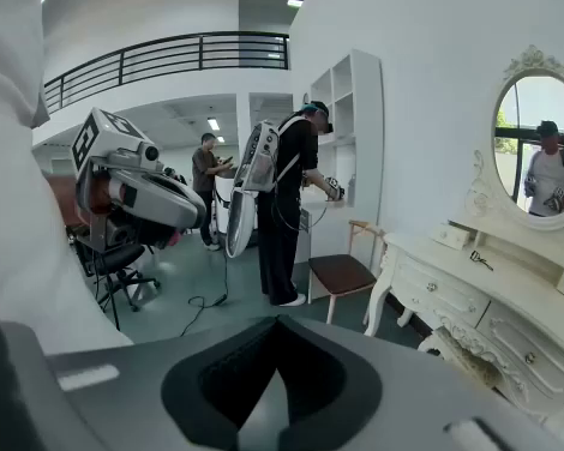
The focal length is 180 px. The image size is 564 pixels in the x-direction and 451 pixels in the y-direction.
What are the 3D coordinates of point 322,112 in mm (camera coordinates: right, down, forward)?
(278, -788, 1137)

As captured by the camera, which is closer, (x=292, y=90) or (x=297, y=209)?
(x=297, y=209)

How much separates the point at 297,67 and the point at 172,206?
3.403 metres

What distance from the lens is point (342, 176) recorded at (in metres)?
1.868

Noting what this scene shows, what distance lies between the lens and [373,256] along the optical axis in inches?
60.21

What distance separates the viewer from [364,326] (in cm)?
119.4

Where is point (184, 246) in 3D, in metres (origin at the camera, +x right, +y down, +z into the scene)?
(-1.505, 0.314, 2.575)

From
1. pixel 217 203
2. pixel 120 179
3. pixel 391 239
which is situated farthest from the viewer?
pixel 217 203

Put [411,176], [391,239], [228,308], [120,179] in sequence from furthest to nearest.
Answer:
[228,308], [411,176], [391,239], [120,179]

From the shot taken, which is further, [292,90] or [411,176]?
[292,90]

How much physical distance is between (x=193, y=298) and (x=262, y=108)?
3740mm

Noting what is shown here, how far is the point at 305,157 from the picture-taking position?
3.584 feet

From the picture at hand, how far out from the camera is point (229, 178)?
2234 mm

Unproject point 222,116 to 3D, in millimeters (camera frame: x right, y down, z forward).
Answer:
(-1382, -2563, 3816)

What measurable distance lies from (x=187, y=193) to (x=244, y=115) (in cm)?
315.9

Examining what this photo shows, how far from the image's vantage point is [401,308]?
1248mm

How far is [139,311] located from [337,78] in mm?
2725

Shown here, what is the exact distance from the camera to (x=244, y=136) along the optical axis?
2.840 meters

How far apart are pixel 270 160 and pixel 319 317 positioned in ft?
3.979

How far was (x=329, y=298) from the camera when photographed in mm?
1531

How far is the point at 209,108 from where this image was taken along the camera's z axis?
3.384m

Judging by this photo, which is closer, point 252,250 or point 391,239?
point 391,239

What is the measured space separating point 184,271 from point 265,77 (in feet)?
10.722
